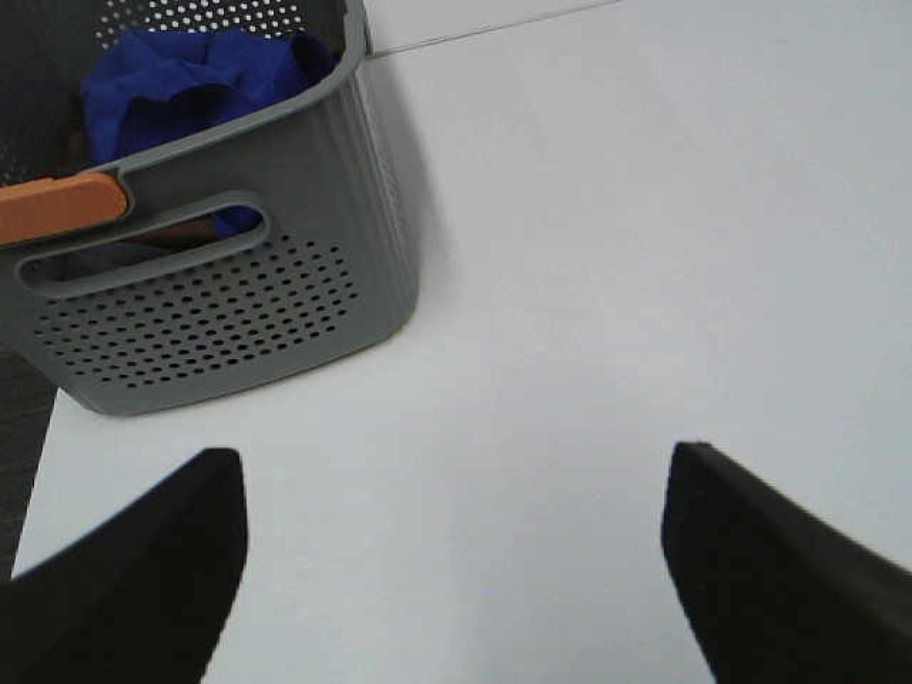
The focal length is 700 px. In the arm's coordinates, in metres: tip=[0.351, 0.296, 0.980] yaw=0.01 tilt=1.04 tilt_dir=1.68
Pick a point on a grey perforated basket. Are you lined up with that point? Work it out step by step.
Grey perforated basket: at (214, 314)
Where the gripper would land, going straight down: below the image
Error right in the image ≈ -0.156 m
Error up in the image ≈ 0.190 m
Image right, in the arm's axes = (cos(yaw), sin(yaw)) = (cos(0.01), sin(0.01)) = (1.000, 0.010)
Image up, in the arm's axes = (-sin(yaw), cos(yaw)) = (-0.010, 1.000)
Move = error right · image right + error up · image up = -0.156 · (1.000, 0.010) + 0.190 · (-0.010, 1.000) = (-0.158, 0.188) m
Target = tip + move = (0.351, 0.296) + (-0.158, 0.188) = (0.193, 0.484) m
Length of the move = √((-0.158)² + 0.188²) = 0.246 m
Lined up (within 0.02 m)? 0.246 ≥ 0.02, so no
